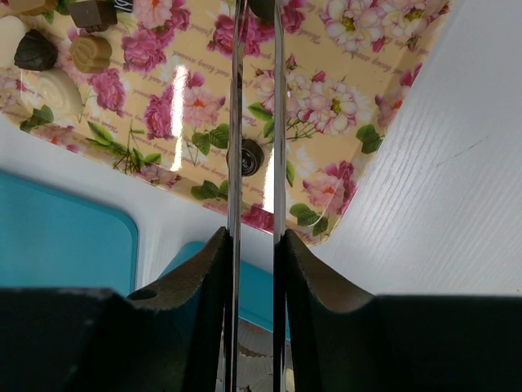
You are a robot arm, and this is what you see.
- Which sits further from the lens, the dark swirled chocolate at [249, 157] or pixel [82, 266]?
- Pixel [82, 266] sits farther back.
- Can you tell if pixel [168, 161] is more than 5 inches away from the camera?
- Yes
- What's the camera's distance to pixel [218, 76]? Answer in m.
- Pixel [218, 76] sits about 0.229 metres away.
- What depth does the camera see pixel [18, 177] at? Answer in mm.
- Maybe 312 millimetres.
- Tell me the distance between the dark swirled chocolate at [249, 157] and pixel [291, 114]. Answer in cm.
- Around 4.3 centimetres, point to point.
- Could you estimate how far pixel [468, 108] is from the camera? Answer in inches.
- Pixel [468, 108] sits about 8.2 inches away.
